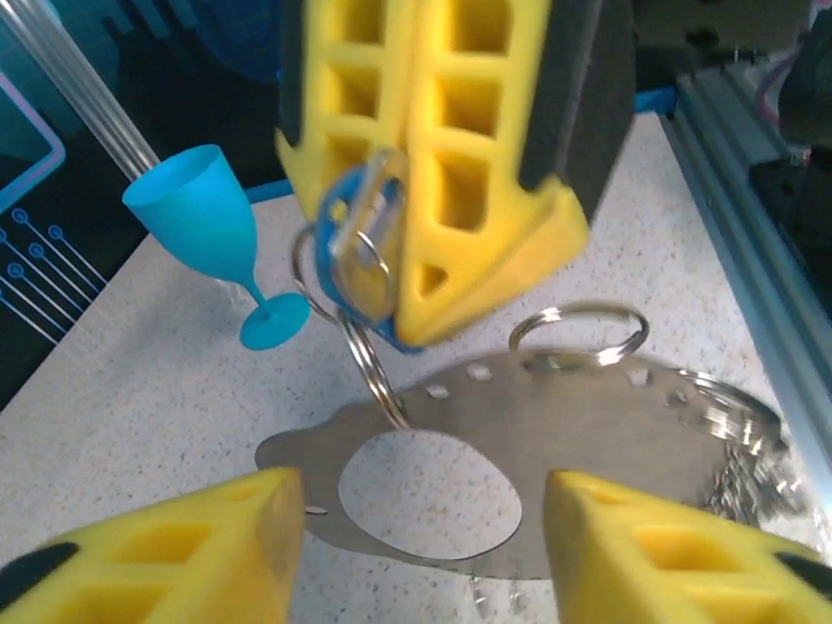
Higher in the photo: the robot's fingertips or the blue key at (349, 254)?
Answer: the blue key at (349, 254)
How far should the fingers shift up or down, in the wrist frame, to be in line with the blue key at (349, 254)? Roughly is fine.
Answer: up by 4 cm
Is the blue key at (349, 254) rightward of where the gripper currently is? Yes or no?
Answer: no
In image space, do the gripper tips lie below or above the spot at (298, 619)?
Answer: above
